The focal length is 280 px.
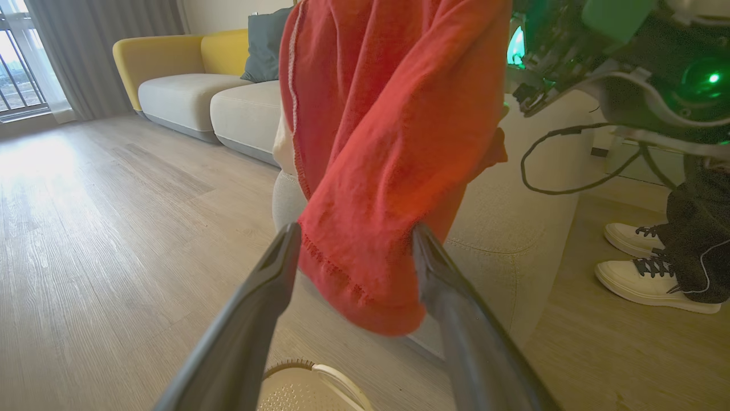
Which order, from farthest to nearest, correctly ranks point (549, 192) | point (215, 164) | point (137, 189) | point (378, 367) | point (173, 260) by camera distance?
point (215, 164) → point (137, 189) → point (173, 260) → point (378, 367) → point (549, 192)

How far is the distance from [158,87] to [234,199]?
1.275 meters

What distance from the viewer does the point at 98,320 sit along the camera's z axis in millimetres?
668

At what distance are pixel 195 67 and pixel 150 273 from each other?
2.090m

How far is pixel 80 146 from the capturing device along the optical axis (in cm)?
178.7

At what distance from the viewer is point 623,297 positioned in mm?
716

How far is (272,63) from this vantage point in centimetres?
163.7

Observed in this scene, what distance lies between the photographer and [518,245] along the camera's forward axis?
1.264ft

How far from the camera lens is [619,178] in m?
1.241

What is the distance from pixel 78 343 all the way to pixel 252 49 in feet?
5.458

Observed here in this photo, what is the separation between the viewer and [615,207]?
3.484 ft

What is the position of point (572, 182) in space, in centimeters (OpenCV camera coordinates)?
(42.2, -2.7, 55.2)

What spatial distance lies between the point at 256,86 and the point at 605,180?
5.765 feet

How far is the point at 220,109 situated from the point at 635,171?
1.999m

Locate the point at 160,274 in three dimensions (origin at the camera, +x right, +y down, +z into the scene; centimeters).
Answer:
(-58.8, 22.9, 80.0)

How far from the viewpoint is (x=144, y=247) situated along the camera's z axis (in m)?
0.908

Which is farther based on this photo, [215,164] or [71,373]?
[215,164]

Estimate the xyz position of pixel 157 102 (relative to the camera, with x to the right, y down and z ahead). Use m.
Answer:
(-1.392, -0.637, 1.861)

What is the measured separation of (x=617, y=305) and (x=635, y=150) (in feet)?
2.818

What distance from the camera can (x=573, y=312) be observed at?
682 millimetres

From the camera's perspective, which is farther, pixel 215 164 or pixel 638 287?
pixel 215 164

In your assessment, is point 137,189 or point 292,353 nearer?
point 292,353

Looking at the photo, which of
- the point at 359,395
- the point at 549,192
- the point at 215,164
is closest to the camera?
the point at 359,395
